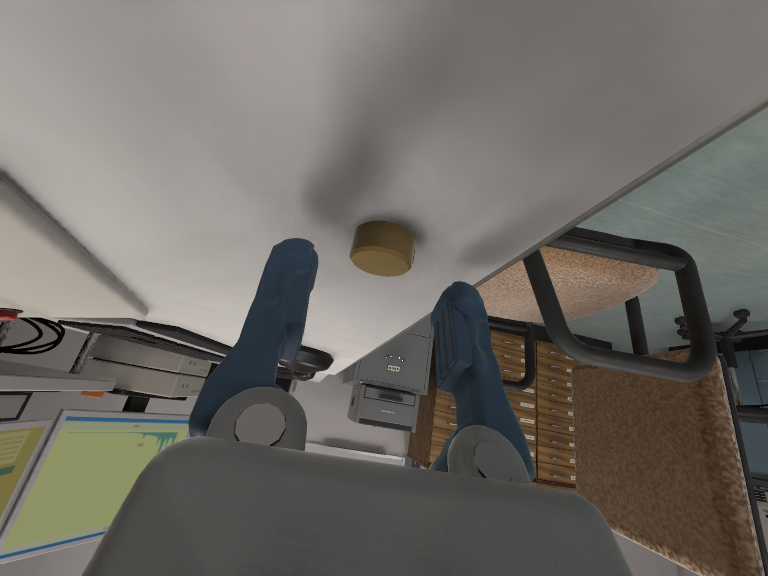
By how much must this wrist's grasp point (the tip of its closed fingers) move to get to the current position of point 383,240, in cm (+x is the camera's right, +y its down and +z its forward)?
(0.2, -1.6, -1.1)

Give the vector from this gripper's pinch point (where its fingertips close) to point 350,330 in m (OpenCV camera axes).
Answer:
(-0.031, 0.044, 0.189)

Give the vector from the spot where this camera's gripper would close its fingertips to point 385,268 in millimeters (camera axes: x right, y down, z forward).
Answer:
(3, -7, 2)

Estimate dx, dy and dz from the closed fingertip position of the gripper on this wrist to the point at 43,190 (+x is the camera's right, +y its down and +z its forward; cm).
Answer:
(-15.1, -4.3, 1.7)

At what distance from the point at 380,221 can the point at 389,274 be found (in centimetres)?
2.4

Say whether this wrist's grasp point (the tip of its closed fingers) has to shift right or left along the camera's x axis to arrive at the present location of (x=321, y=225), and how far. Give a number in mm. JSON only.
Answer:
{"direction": "left", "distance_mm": 23}

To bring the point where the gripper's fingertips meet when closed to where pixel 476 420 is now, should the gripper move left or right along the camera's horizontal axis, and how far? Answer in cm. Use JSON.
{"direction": "right", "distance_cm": 2.6}

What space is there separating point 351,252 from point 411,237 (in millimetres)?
24

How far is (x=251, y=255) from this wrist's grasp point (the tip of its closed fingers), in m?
0.09

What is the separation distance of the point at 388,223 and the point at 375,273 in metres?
0.03

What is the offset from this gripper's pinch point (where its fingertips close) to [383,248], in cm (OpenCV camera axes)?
(0.2, -1.3, -1.2)

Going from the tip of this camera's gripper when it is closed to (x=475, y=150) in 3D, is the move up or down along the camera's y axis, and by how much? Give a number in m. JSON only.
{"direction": "up", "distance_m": 0.034}

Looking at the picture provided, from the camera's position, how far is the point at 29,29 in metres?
0.07

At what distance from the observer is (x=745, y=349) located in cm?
205.5

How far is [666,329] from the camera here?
2167 mm

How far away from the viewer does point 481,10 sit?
52 mm

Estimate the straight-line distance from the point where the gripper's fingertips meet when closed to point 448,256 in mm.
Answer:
34

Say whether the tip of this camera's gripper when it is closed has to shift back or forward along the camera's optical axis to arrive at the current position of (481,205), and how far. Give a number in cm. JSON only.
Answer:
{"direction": "back", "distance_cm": 2.4}

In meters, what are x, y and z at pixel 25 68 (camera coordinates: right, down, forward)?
(-0.091, -0.056, 0.079)

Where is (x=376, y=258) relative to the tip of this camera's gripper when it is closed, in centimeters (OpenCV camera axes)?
(-0.1, -1.0, -0.5)
